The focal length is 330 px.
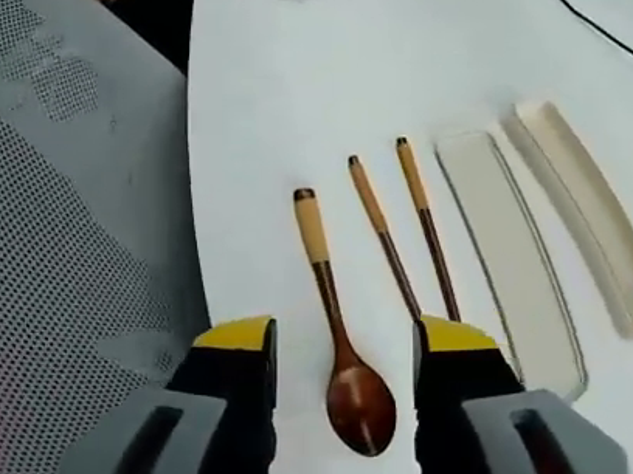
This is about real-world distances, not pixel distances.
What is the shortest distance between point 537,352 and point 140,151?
338mm

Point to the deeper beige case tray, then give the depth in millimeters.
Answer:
(594, 216), 199 millimeters

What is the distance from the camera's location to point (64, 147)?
16.1cm

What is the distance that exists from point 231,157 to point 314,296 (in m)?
0.124

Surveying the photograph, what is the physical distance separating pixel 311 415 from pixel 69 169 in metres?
0.217

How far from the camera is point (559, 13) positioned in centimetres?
29.3

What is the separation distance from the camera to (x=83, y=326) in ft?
0.491

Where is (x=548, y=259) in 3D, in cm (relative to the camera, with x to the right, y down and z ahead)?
(17.2, 2.5, 20.3)

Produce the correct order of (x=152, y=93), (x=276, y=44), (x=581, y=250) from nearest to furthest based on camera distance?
(x=581, y=250) < (x=152, y=93) < (x=276, y=44)

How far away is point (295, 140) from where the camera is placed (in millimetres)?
247

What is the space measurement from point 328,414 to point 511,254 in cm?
16.4

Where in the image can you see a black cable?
[632, 54]

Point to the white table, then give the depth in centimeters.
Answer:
[366, 76], 26.3 centimeters

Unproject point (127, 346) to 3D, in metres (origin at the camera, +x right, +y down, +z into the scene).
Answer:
(-0.119, 0.075, 0.177)

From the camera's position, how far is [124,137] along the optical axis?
0.716 feet

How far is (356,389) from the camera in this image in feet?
0.585

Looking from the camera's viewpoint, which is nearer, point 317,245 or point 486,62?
point 317,245

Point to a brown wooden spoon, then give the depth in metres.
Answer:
(334, 309), 0.205 metres

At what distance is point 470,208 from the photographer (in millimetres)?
220

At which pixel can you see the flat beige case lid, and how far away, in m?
(509,259), 0.207 m

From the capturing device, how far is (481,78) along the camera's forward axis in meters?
0.257

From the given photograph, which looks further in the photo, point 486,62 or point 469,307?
point 486,62
